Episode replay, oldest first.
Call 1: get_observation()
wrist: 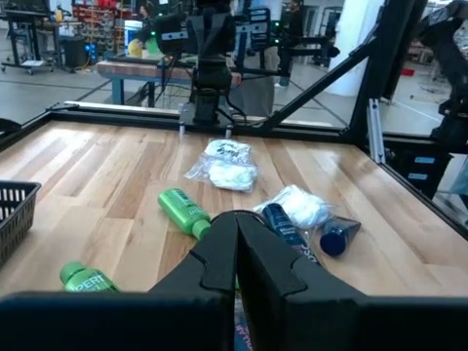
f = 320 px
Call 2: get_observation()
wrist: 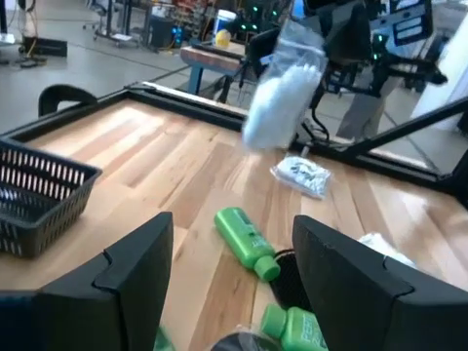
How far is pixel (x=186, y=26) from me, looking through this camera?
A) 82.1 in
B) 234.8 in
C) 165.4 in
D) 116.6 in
C

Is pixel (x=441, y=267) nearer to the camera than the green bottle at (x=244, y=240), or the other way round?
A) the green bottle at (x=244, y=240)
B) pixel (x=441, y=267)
A

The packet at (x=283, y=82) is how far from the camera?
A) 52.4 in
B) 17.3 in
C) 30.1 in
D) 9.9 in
D

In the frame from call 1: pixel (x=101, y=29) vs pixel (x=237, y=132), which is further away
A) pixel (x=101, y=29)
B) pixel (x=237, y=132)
A

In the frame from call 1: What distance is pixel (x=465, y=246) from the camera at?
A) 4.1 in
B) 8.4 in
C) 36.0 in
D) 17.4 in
D

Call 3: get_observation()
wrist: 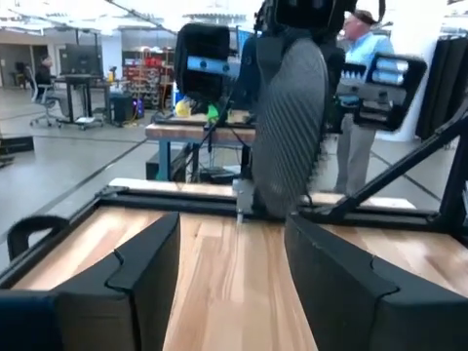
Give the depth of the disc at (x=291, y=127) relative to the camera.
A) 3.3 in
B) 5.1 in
B

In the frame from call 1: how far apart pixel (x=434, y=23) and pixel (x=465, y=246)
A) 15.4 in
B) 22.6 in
B

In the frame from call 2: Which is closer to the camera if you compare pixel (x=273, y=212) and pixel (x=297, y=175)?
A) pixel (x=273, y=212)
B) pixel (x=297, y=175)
A

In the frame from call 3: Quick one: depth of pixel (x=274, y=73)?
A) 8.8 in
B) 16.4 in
A

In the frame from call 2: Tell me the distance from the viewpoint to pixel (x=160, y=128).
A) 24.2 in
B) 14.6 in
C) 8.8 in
A

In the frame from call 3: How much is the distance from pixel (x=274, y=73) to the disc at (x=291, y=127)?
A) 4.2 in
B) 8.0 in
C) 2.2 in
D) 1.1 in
A

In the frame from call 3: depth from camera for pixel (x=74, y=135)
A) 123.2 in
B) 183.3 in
B

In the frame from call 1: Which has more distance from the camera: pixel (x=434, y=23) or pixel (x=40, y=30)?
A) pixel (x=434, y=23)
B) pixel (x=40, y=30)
B

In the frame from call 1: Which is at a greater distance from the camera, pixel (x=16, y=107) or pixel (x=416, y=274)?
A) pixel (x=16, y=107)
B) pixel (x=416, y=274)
A

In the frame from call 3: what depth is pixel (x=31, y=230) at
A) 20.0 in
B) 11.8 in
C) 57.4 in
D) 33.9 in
A

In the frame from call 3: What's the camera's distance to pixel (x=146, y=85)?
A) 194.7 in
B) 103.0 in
A

